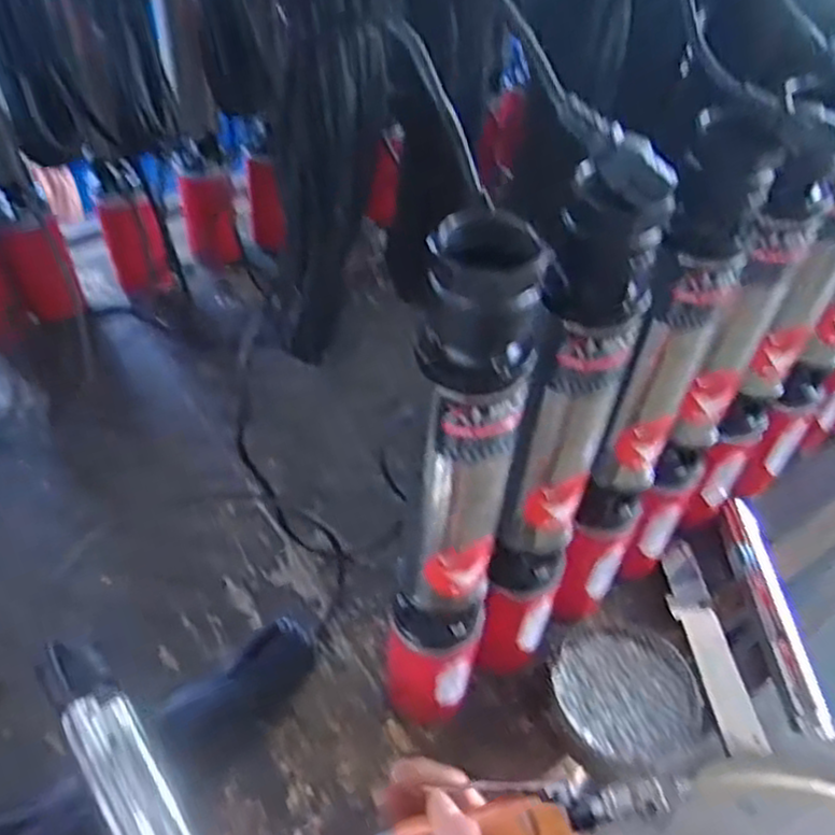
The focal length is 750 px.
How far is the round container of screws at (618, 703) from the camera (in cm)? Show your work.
Opposite edges: (553, 704), (705, 704)
Physical size ≈ 14.7 cm
Size in the image = 705 − 553 = 152 px
Depth = focal length × physical size / size in the image = 750 × 14.7 / 152 = 72.5 cm
